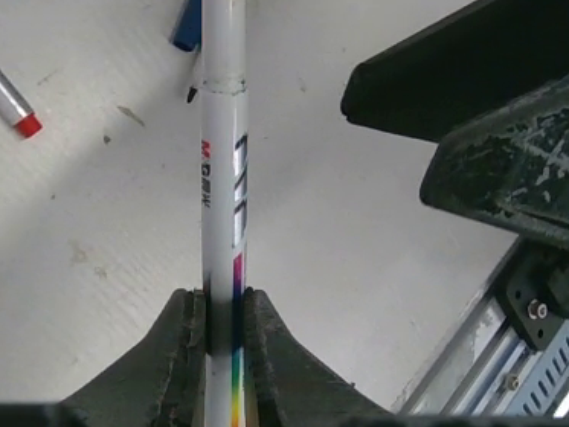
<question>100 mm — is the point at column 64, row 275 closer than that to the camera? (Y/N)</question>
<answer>N.</answer>
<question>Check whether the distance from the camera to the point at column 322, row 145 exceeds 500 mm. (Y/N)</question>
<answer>N.</answer>
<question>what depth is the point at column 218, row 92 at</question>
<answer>Around 119 mm.</answer>
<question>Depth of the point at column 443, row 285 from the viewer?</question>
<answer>Around 391 mm.</answer>
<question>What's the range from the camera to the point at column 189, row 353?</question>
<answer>Around 99 mm.</answer>
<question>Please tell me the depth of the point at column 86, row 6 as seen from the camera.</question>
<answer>Around 257 mm.</answer>
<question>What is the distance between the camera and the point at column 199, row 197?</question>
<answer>Around 291 mm.</answer>
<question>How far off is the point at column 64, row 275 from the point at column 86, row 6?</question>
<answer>Around 119 mm.</answer>
